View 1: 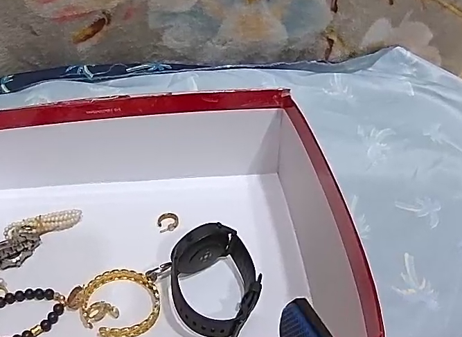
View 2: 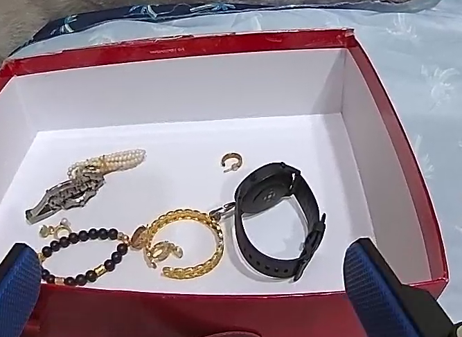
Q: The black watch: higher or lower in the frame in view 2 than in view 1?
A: higher
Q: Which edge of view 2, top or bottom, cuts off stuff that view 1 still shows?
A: top
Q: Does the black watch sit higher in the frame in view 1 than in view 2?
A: no
